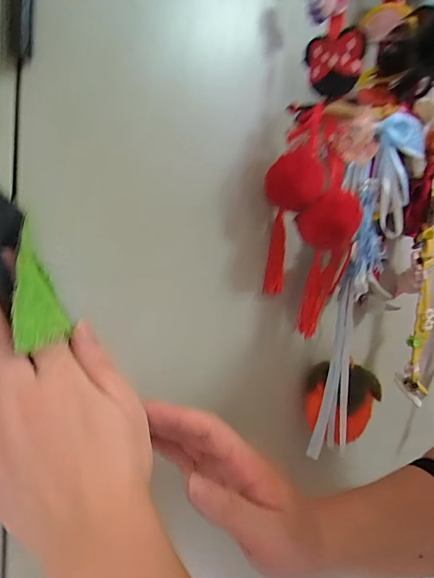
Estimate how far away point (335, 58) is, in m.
0.326
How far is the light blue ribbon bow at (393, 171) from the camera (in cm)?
39.1
